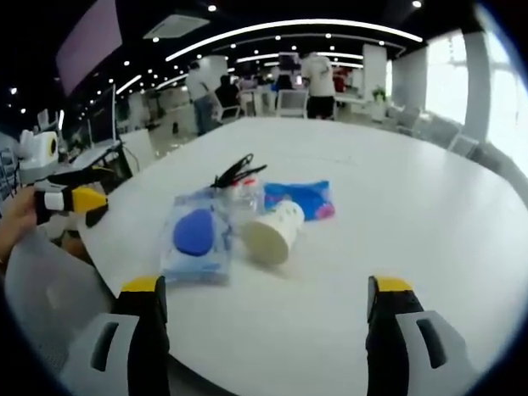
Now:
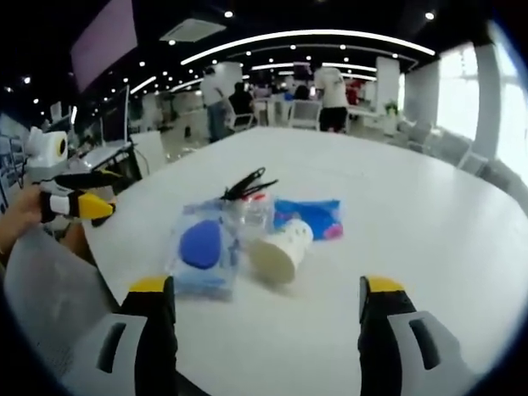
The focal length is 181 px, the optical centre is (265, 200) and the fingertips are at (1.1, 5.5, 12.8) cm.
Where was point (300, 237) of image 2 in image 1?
[291, 217]
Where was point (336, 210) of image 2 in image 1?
[326, 190]
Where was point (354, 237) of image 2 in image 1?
[345, 217]
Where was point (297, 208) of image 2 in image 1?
[287, 190]
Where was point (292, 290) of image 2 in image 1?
[286, 270]
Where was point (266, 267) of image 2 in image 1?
[260, 249]
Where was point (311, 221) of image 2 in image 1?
[301, 202]
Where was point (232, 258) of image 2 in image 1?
[225, 243]
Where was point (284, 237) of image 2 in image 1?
[275, 216]
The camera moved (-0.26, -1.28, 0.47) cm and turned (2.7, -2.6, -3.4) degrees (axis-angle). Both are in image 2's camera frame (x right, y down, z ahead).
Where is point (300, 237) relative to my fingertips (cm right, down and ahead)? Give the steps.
Same point in image 1: (291, 217)
Lens distortion: small
With the camera's turn undone = (291, 217) rotated by (-2.7, 2.6, 3.4) degrees = (298, 228)
Parallax in y = 228 - 237 = -9 px, too small to triangulate
Depth by eye ≈ 23.2 cm
Right of the camera ≈ 4.6 cm
Down from the camera ≈ 5.0 cm
From the fingertips = (right, down, depth) - fingertips = (4.6, 5.0, 23.2) - (1.1, 5.5, 12.8) = (3.5, -0.5, 10.4) cm
Would the fingertips close on that exact spot? no
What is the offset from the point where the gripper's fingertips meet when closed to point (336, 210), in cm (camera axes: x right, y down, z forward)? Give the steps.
Same point in image 1: (326, 190)
Lens distortion: small
With the camera's turn undone = (326, 190) rotated by (-2.7, 2.6, 3.4) degrees = (335, 202)
Parallax in y = 202 - 210 = -8 px, too small to triangulate
Depth by eye ≈ 31.9 cm
Right of the camera ≈ 13.4 cm
Down from the camera ≈ 2.0 cm
From the fingertips = (right, down, depth) - fingertips = (13.4, 2.0, 31.9) - (1.1, 5.5, 12.8) = (12.3, -3.5, 19.1) cm
Would the fingertips close on that exact spot? no
